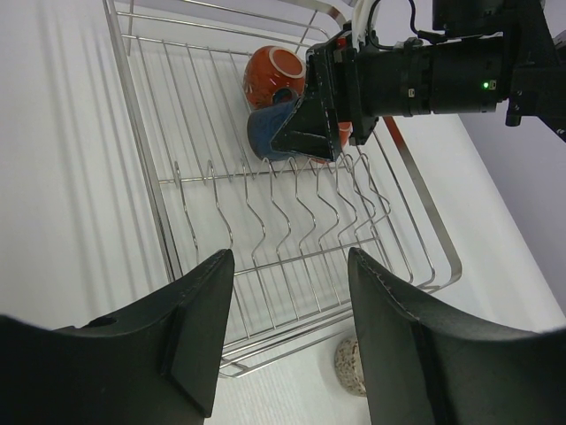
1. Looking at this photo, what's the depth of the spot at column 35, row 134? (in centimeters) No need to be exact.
33
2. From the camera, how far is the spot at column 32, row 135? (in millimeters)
326
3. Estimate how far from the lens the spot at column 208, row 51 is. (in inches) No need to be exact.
19
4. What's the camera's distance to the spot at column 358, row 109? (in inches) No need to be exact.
12
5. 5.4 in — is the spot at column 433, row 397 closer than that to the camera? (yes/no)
Yes.
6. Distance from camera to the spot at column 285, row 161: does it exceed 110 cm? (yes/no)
No.
